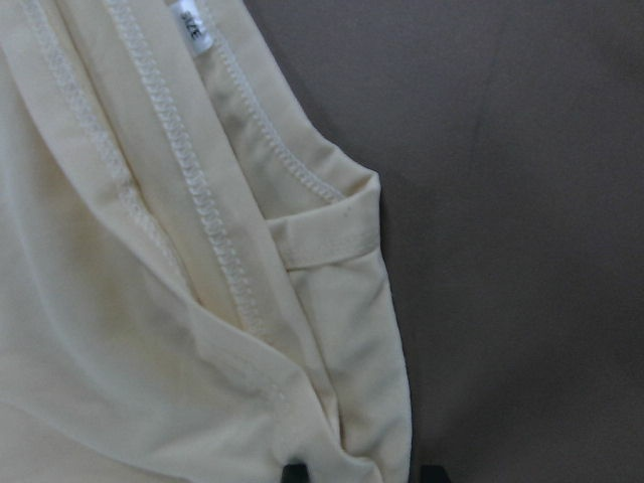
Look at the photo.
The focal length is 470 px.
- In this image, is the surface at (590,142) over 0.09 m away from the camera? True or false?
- true
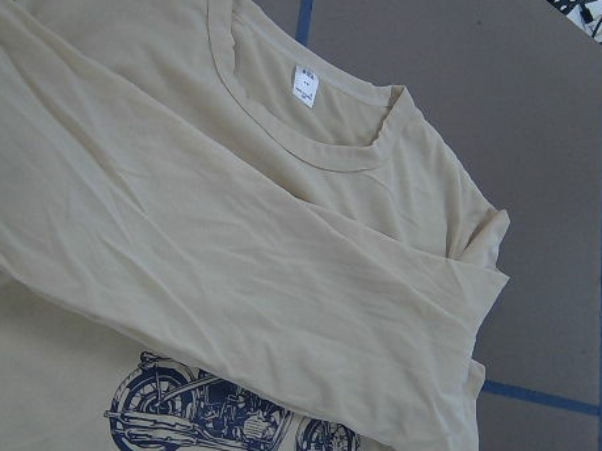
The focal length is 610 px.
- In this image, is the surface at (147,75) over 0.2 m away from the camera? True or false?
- true
